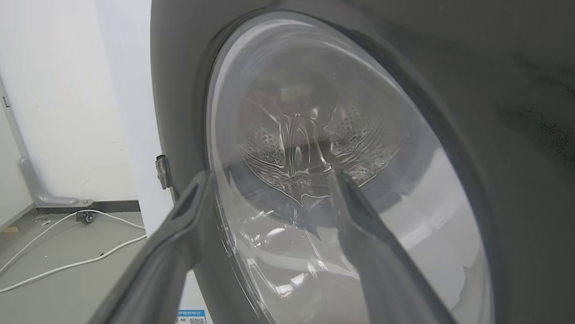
Is the surface at <3, 179> at less than 2 metres from the camera?
yes

Which one's nearer, the surface at <128, 81> or the surface at <126, 197>?
the surface at <128, 81>

Which is nearest the camera out of the surface at <81, 39> and the surface at <91, 149>?
the surface at <81, 39>

How far are the surface at <3, 179> and the surface at <91, 149> from each other? No need to be exact.
0.29 metres

the surface at <65, 3> vs the surface at <89, 178>, which is further away
the surface at <89, 178>

